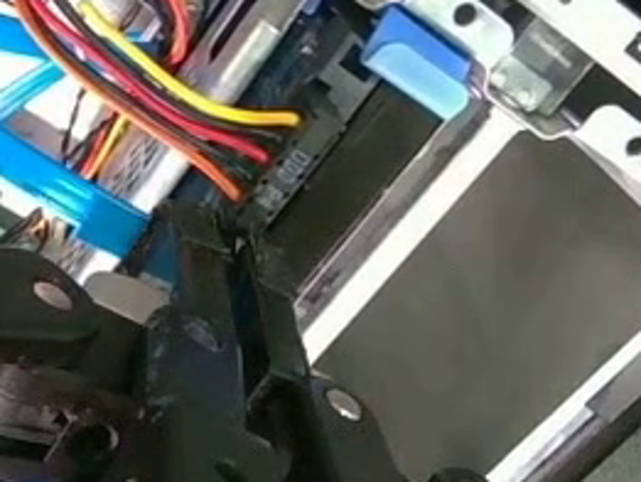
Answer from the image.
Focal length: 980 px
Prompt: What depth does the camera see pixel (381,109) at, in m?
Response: 0.162

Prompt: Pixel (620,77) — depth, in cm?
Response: 14.9

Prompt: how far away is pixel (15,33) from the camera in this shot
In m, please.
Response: 0.186

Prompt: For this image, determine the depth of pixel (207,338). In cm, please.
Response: 12.0

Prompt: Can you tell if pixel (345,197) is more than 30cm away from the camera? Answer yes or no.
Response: No

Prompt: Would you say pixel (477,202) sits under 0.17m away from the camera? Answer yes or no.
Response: No

